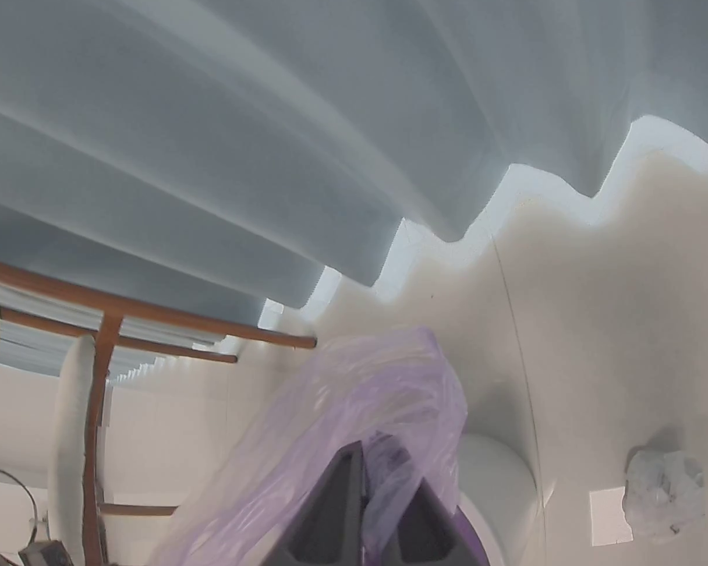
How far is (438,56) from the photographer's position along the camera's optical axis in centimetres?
24.8

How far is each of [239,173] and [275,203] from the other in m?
0.06

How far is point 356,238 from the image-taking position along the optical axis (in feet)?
1.52

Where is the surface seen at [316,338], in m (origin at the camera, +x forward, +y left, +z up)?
(0.639, 0.081, -0.118)

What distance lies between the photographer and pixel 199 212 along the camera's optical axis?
443 mm

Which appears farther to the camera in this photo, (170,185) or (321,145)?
(321,145)

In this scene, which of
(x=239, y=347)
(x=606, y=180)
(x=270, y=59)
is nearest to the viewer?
(x=270, y=59)

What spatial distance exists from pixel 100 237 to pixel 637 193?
75.6 cm

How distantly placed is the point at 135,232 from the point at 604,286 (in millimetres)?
649

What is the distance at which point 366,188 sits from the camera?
0.43 metres

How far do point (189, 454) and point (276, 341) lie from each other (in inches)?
29.38

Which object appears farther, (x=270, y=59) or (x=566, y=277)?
(x=566, y=277)

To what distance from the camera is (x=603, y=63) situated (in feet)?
0.56

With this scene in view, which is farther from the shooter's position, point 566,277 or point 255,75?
point 566,277

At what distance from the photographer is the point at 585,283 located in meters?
0.32

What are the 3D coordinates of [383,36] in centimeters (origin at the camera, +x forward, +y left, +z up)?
(21.6, -2.2, 21.2)

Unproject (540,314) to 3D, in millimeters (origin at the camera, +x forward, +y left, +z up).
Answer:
(355, -247, -41)

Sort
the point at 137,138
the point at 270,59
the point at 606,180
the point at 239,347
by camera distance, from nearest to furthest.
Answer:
1. the point at 270,59
2. the point at 137,138
3. the point at 606,180
4. the point at 239,347

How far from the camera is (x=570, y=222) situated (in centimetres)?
35.4

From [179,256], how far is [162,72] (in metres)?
0.28

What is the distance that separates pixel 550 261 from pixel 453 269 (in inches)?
5.89

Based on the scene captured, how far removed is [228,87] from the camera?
0.898 feet

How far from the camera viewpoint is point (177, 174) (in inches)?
11.19
